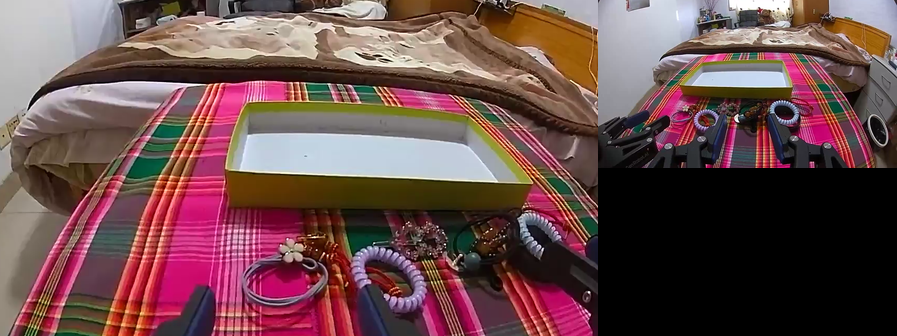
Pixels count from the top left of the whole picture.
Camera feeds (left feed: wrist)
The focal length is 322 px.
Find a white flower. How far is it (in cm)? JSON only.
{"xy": [284, 280], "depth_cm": 20.2}
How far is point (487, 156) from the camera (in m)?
0.315
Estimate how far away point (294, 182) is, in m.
0.237
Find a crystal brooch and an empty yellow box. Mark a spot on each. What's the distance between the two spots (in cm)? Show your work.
Crystal brooch: at (421, 239), depth ≈ 22.1 cm
Empty yellow box: at (372, 192), depth ≈ 24.1 cm
Difference in the image plane ≈ 4.8 cm
Depth difference = 24.1 - 22.1 = 2.0 cm
Total distance = √(difference in the image plane² + depth difference²) = √(4.8² + 2.0²) = 5.2 cm
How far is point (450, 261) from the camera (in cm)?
21.4
